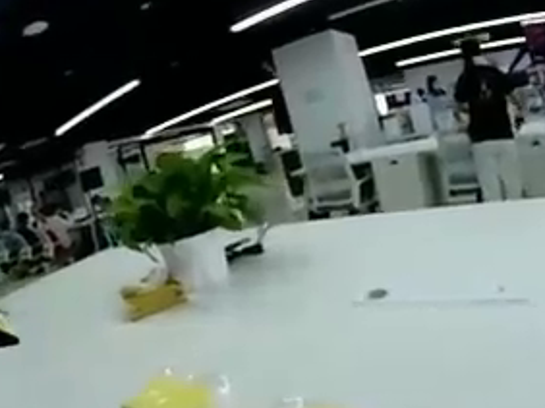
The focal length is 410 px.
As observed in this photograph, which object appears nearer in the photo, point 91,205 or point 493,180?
point 493,180

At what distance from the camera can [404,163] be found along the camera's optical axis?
3198mm

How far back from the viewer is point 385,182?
129.84 inches

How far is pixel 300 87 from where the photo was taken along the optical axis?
18.163ft

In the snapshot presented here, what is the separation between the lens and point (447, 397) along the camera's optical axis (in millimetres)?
357

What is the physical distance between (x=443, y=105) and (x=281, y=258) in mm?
5197

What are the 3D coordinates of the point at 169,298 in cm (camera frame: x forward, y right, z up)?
(84.3, -22.2, -20.3)

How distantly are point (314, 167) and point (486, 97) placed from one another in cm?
179.8

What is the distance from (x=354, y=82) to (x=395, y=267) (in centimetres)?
519.3

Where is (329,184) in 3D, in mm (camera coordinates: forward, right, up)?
(3774, 529, 185)

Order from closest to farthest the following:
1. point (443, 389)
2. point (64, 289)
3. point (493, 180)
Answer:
1. point (443, 389)
2. point (64, 289)
3. point (493, 180)

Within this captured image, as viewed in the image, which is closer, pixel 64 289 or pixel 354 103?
pixel 64 289

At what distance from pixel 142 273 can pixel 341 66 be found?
16.115 ft

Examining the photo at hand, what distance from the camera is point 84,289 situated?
1.256 metres

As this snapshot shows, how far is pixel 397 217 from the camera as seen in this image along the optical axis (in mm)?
1147

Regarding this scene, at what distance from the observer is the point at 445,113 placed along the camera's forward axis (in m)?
5.287

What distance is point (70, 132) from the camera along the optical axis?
17.527 ft

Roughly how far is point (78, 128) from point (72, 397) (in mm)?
5615

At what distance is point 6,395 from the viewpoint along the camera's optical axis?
55.9 cm

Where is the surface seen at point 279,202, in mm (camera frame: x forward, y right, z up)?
(4962, 83, 25)

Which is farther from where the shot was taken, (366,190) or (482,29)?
(482,29)

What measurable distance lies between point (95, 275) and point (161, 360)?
0.971 m

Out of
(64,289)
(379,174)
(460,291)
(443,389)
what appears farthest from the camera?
(379,174)
